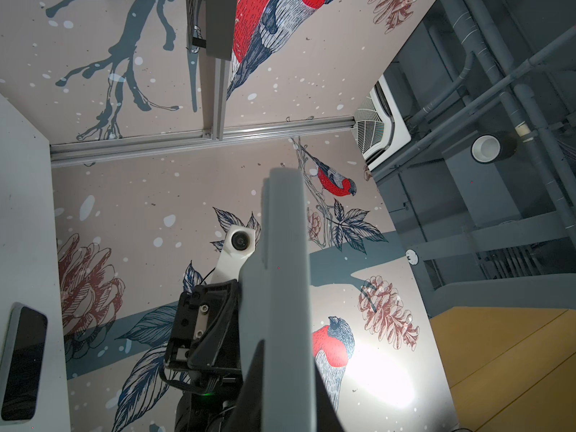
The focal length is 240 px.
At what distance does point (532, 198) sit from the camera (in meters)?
1.71

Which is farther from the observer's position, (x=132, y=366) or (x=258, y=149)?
(x=258, y=149)

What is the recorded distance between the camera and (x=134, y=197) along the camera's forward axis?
2.153 ft

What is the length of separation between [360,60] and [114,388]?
99.8cm

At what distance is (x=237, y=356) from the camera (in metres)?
0.22

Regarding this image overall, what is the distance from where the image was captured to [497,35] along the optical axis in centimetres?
148.7

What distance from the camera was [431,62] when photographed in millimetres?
2001

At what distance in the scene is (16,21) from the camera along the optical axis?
36.5cm

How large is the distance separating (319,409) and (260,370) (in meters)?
0.02

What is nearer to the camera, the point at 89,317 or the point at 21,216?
the point at 21,216

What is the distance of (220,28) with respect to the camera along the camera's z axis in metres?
0.31

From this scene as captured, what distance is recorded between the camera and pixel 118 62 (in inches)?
18.81

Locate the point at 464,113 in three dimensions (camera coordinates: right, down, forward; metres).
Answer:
(1.241, -0.680, 1.736)

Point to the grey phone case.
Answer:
(283, 261)

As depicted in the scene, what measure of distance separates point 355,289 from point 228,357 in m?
0.60

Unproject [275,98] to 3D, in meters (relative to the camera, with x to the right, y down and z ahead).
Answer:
(-0.038, -0.331, 0.721)

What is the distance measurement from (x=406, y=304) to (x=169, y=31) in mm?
918

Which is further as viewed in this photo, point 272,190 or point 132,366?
point 132,366
